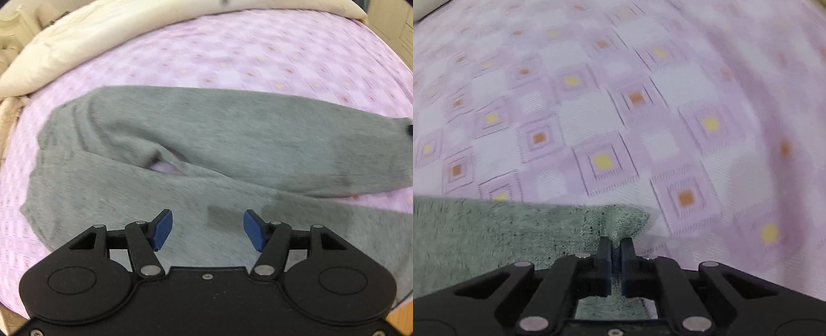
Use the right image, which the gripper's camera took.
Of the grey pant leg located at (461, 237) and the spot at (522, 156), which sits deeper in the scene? That's the spot at (522, 156).
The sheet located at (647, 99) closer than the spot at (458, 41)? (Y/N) Y
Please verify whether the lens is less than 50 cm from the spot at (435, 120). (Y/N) Y
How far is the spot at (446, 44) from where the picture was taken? 31.4 cm or so.
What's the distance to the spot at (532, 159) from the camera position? It's roughly 19.7 cm from the lens.
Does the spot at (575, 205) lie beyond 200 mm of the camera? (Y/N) N
